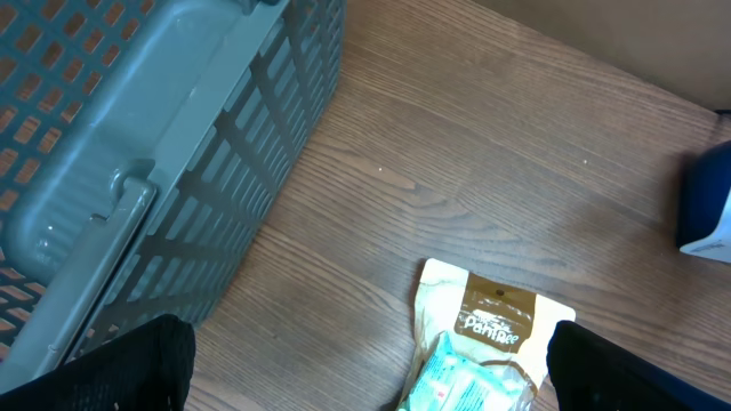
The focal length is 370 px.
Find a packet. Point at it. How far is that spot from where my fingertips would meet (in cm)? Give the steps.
Where the fingertips would meet: at (362, 337), depth ≈ 9.5 cm
Packet: at (486, 321), depth ≈ 35.0 cm
Ahead = object depth - fingertip depth = 35.0 - 9.5 = 25.5 cm
Right of the fingertips ≈ 11.4 cm
Down from the fingertips ≈ 7.5 cm
Straight-line distance = sqrt(ahead^2 + right^2 + down^2) = sqrt(25.5^2 + 11.4^2 + 7.5^2) = 28.9 cm
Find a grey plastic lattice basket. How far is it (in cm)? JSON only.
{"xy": [166, 93], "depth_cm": 42.0}
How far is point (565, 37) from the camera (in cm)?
45.6
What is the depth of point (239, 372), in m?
0.38
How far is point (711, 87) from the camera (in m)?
0.42
